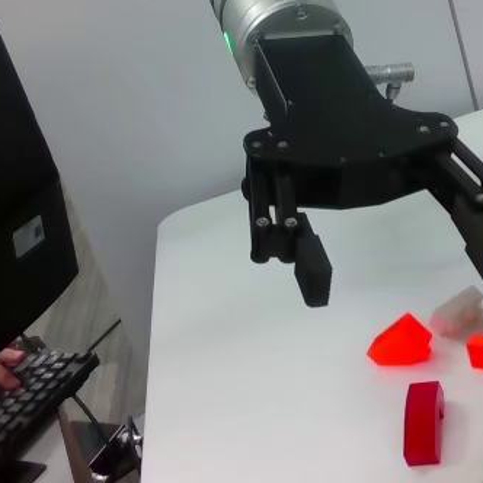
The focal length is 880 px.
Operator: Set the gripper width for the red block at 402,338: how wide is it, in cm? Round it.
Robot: about 3 cm
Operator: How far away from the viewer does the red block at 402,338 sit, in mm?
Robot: about 486 mm
